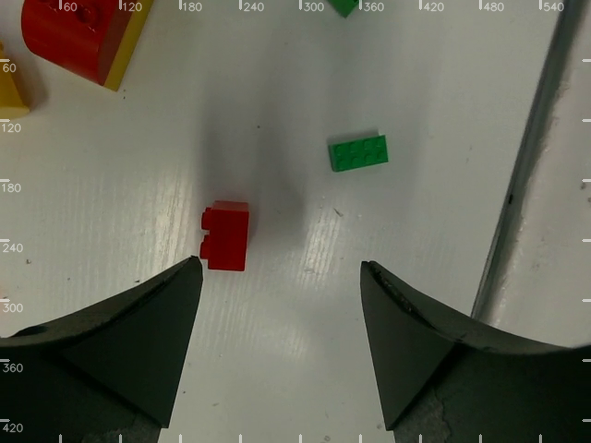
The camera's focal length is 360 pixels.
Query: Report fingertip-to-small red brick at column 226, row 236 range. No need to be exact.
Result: The fingertips are 46mm from the small red brick at column 226, row 236.
